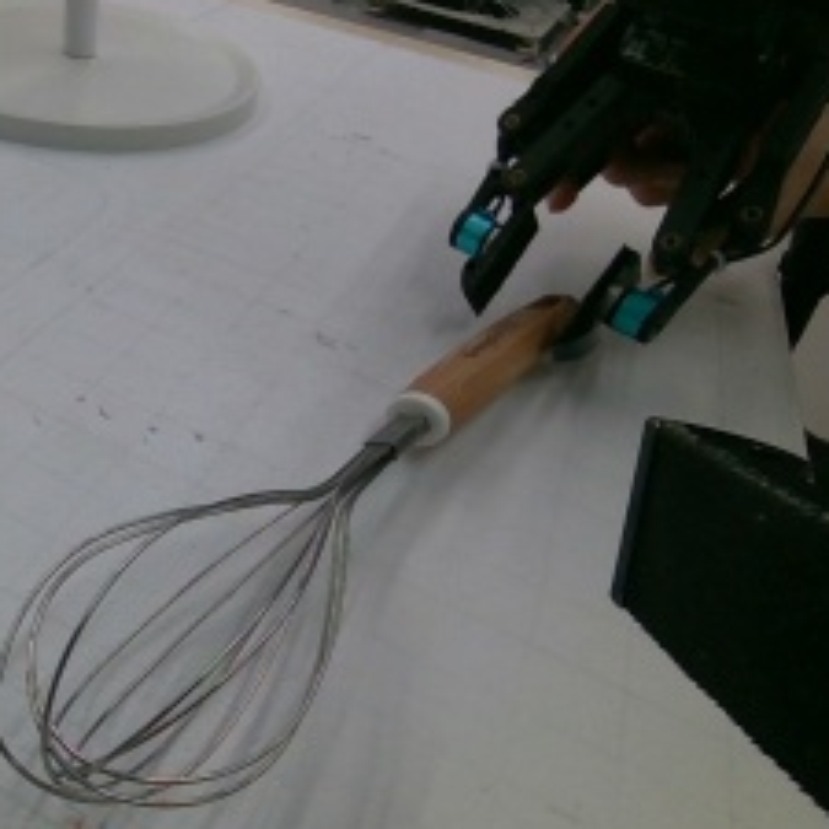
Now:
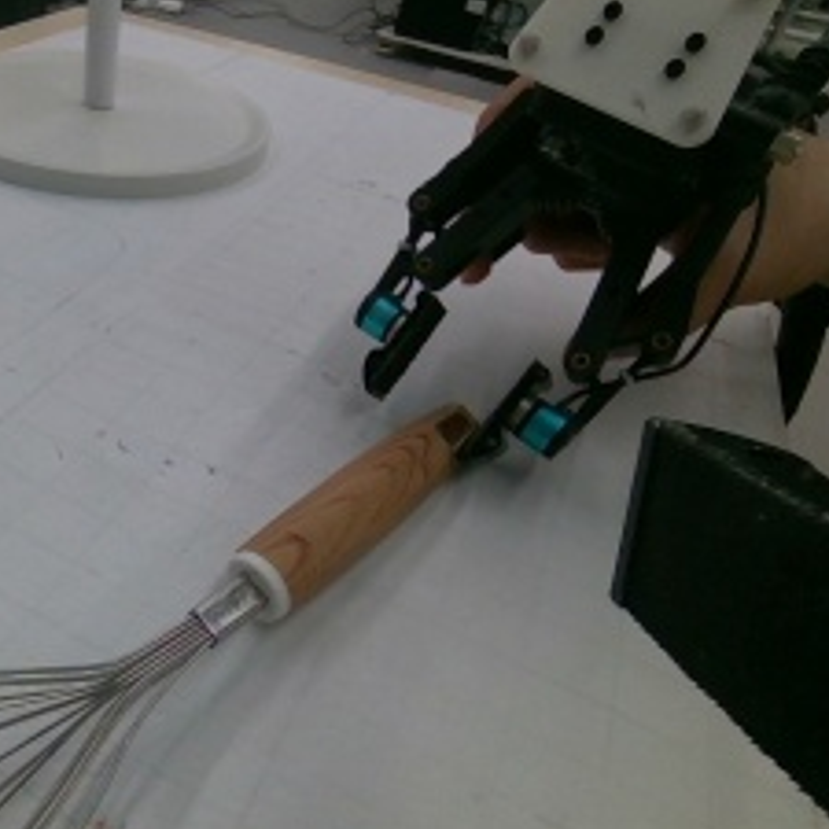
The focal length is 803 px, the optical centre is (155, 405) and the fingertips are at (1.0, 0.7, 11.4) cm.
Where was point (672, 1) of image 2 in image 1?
out of view
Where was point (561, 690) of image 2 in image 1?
[572, 670]
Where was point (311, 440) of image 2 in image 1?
[305, 405]
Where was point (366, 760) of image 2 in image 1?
[366, 748]
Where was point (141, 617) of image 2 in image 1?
[121, 594]
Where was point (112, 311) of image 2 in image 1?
[93, 269]
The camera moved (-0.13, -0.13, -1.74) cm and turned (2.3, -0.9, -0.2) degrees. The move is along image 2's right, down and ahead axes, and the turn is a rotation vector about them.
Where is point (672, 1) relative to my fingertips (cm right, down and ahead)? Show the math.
In image 1: out of view, so can't triangulate
Estimated depth ≈ 20.7 cm
Right of the camera ≈ 13.5 cm
Down from the camera ≈ -10.6 cm
Offset = (right, down, depth) − fingertips = (13.5, -10.6, 20.7) − (1.0, 0.7, 11.4) = (12.5, -11.3, 9.3) cm
Is that point where the fingertips would close? no
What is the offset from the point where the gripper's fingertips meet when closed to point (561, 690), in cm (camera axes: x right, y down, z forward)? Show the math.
In image 1: (572, 670)
Lens distortion: small
With the camera's turn undone = (572, 670) rotated by (-2.3, 0.9, 0.2) degrees = (593, 710)
Disparity in x = 593 − 561 = 32 px
Pixels from centre = 593 − 155 = 438 px
Depth = (focal length × move right − pixels from centre × move ahead) / disparity = (803 × (-0.13) − 438 × (-1.74)) / 32 = (-104.39 − (-762.12)) / 32 = 657.73 / 32 = 20.6 cm
Right of the camera = (x − centre x) × depth / focal length = (561 − 155) × 20.6 / 803 = 10.4 cm
Down from the camera = (y − centre y) × depth / focal length = (690 − 405) × 20.6 / 803 = 7.3 cm
Offset = (right, down, depth) − fingertips = (10.4, 7.3, 20.6) − (1.0, 0.7, 11.4) = (9.4, 6.6, 9.2) cm
Is that point where the fingertips would close? no
